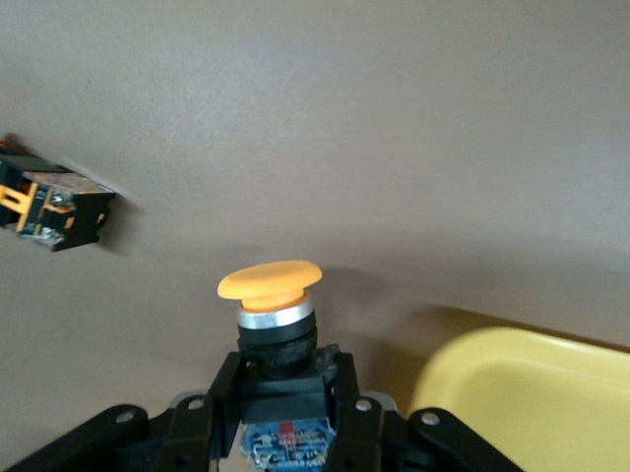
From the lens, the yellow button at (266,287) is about 14.3cm away.
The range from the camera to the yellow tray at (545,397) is 18.6cm.
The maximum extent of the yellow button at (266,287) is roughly 4.0cm.
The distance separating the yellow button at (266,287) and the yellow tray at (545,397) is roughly 15.1cm.
